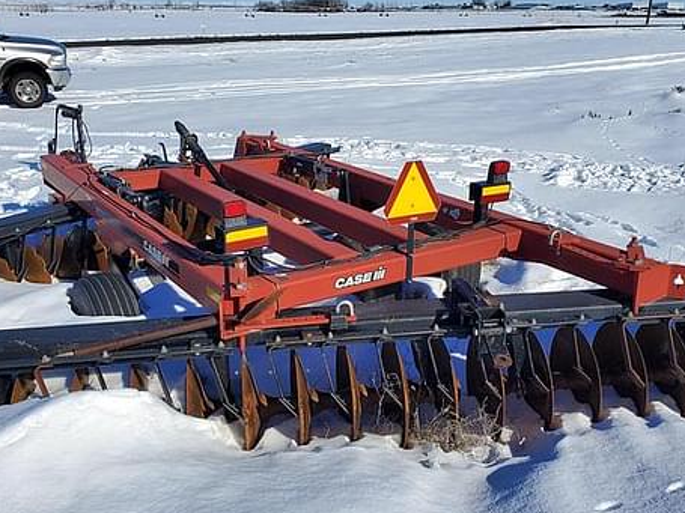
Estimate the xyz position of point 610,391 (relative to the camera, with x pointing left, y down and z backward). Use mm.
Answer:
(-1320, 668, -3783)

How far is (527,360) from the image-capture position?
143 inches

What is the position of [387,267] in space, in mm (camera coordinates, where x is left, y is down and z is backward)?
(-214, 50, -3681)

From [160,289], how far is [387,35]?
26537 mm

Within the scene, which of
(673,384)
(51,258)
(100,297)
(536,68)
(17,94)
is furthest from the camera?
(536,68)

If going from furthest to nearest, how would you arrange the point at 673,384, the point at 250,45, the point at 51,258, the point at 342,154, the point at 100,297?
the point at 250,45
the point at 342,154
the point at 51,258
the point at 100,297
the point at 673,384

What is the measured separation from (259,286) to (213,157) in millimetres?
6336

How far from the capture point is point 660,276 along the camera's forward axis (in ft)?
11.6

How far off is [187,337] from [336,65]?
58.0 feet

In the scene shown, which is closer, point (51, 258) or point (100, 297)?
point (100, 297)

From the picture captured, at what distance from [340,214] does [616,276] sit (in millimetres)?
1666

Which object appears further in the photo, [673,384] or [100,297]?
[100,297]

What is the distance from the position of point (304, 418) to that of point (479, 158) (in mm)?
6493

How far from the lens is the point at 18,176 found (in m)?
8.55

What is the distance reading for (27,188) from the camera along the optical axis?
26.3 feet

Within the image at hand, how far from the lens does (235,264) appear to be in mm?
3271

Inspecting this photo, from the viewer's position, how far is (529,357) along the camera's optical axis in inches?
142

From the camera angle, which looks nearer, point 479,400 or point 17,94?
point 479,400

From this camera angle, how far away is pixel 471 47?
25860 millimetres

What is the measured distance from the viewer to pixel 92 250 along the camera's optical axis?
5.57m

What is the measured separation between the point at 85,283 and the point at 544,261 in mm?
2614

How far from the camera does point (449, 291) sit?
11.7 feet

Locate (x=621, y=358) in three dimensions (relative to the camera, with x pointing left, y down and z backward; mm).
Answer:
(-1355, 498, -3733)
